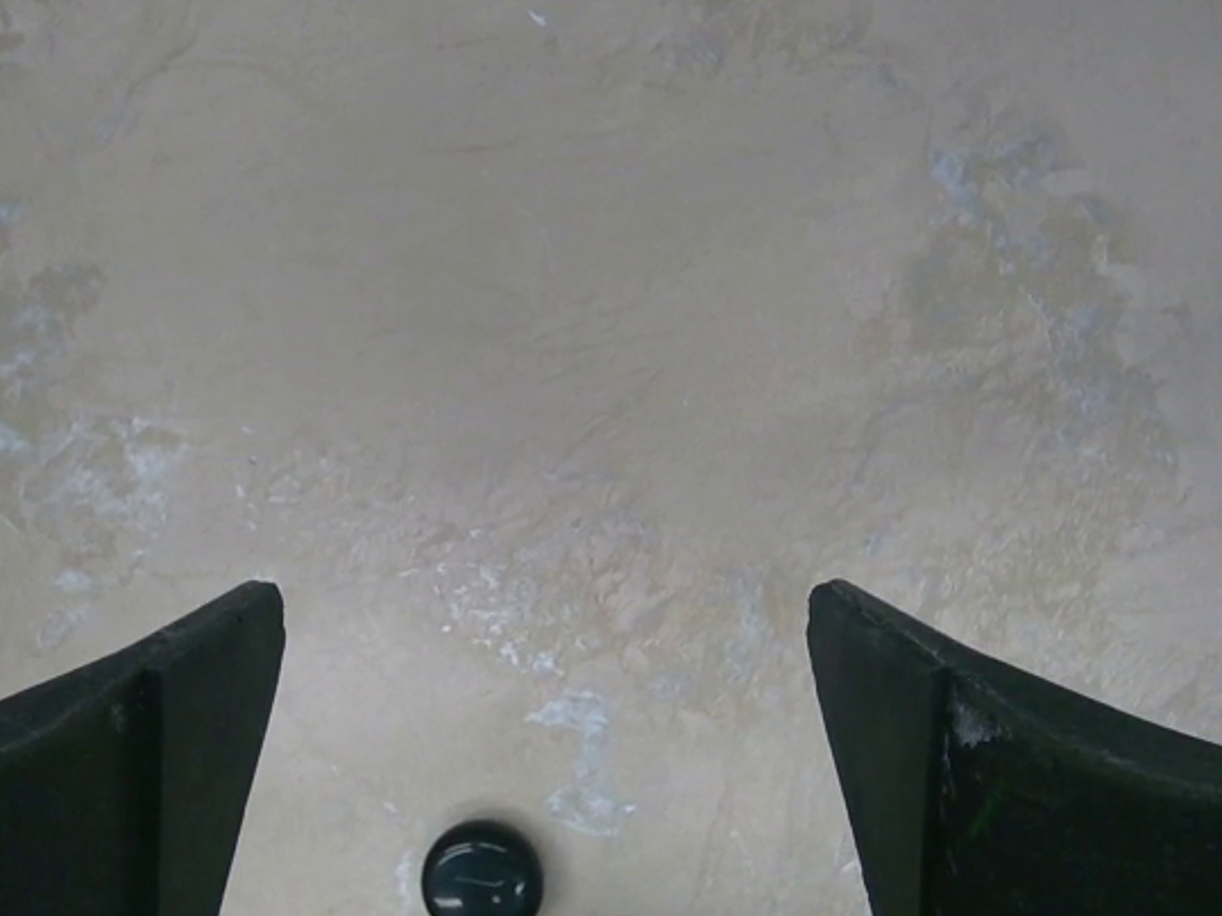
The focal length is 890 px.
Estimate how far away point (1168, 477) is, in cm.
32.0
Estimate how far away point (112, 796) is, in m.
0.093
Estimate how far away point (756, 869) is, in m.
0.346
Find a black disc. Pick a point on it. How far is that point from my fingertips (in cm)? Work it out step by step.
Where the fingertips would meet: at (543, 600), depth ≈ 15.0 cm
Black disc: at (481, 880), depth ≈ 34.4 cm
Forward = object depth - fingertip depth = 34.4 - 15.0 = 19.4 cm
Right of the fingertips ≈ -2.5 cm
Down from the fingertips ≈ 12.9 cm
Straight-line distance = sqrt(forward^2 + right^2 + down^2) = sqrt(19.4^2 + (-2.5)^2 + 12.9^2) = 23.4 cm
